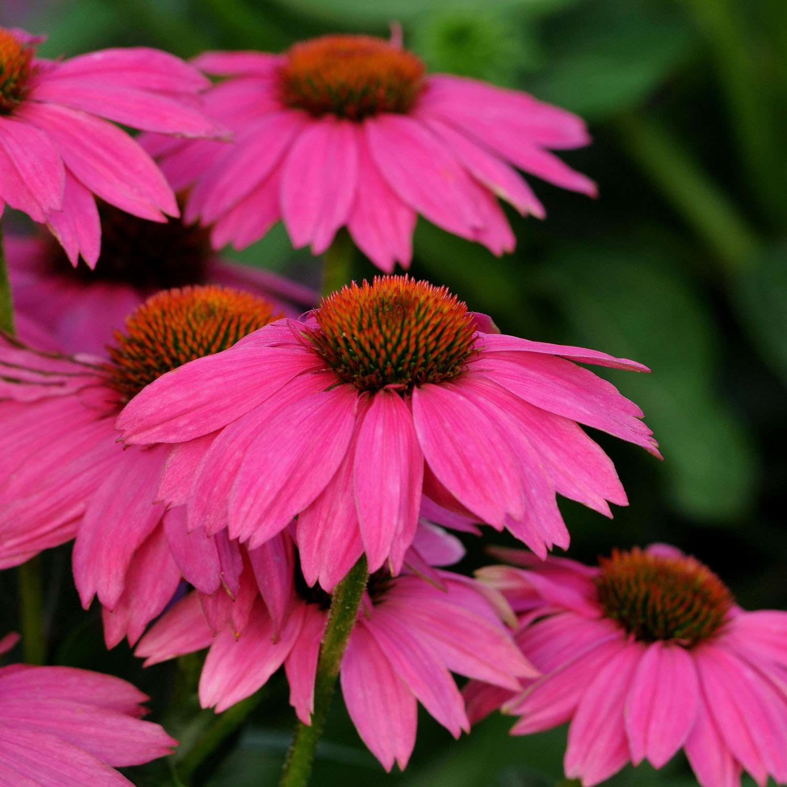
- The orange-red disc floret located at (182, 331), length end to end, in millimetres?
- 34 mm or so.
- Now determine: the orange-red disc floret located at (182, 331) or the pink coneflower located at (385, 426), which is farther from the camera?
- I'd go with the orange-red disc floret.
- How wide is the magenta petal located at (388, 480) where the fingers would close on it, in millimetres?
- 11 mm
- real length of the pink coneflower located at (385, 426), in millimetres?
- 87 mm or so.
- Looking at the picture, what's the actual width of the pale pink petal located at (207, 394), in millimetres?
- It's about 12 mm across.
